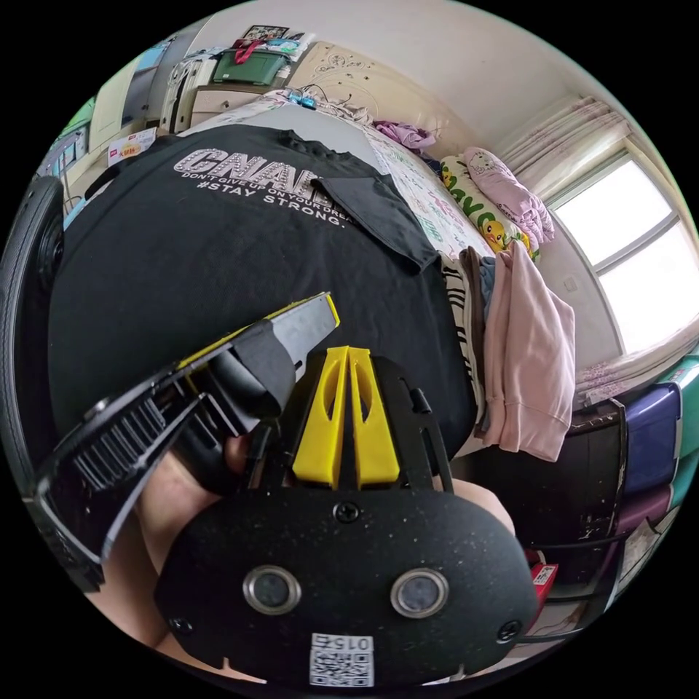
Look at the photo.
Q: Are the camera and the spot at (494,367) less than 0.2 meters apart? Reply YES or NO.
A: NO
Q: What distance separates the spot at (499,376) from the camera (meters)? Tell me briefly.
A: About 0.295 meters.
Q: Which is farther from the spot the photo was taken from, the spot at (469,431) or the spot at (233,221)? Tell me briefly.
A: The spot at (469,431).
